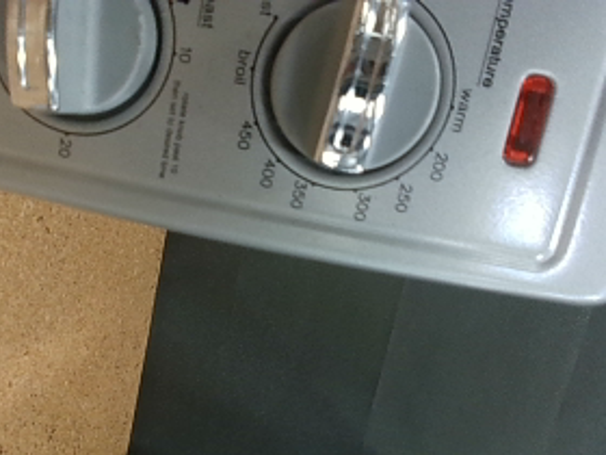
Along whichever side is longest, how long is the red lamp? Give it in millimeters. No need to be exact. Don't use digits.
Answer:
twenty millimetres
Range to the red lamp? Give it in millimeters. No need to be exact. Don't use digits.
Answer:
one hundred forty-four millimetres
